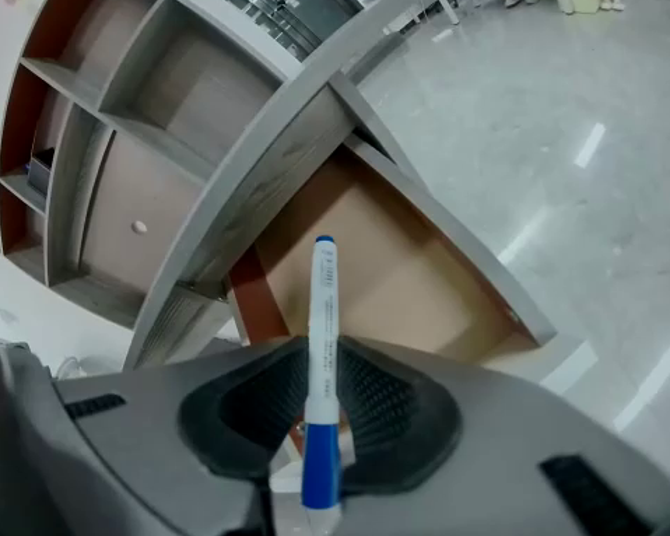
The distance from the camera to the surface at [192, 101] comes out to 24.8 cm.
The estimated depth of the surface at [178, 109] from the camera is 24.8 cm.
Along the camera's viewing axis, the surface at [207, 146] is 30.7 cm out.
